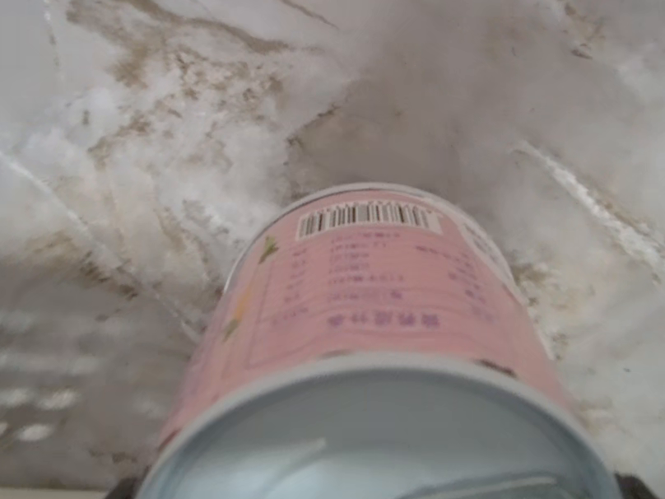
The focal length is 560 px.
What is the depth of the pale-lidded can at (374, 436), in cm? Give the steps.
True size ≈ 5.9 cm
Endpoints: (160, 436), (587, 436)
Size in pixels = 587 − 160 = 427 px
Distance = focal length × true size ÷ size in pixels = 560 × 5.9 ÷ 427 = 7.7 cm
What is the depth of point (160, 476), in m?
0.076
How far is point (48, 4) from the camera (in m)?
0.153
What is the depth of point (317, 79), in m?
0.162
